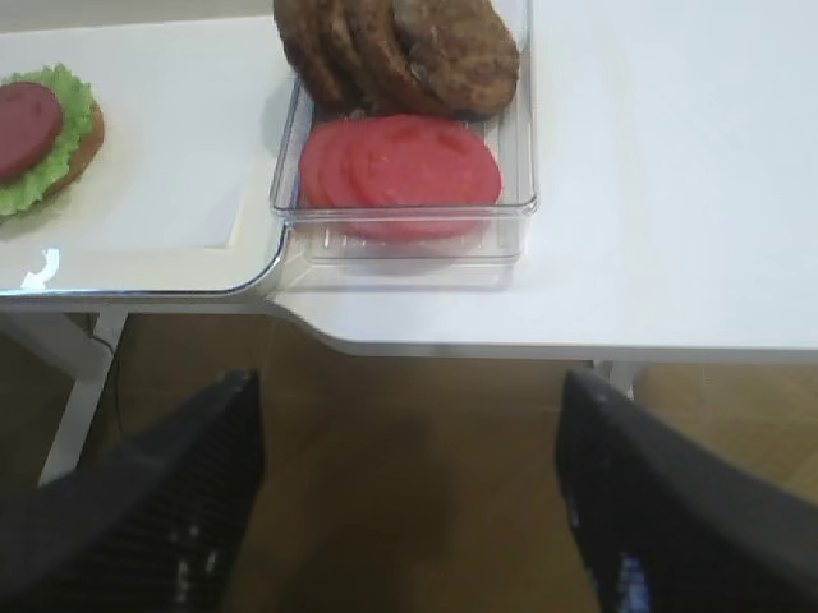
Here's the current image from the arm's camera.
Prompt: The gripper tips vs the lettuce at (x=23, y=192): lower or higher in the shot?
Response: In the shot, the gripper tips appear lower than the lettuce at (x=23, y=192).

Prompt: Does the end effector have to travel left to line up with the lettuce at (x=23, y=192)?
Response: Yes

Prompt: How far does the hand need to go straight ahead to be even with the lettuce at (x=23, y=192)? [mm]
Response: 261 mm or so.

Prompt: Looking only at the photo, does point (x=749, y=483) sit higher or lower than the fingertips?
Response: In the photo, point (x=749, y=483) appears lower than the fingertips.

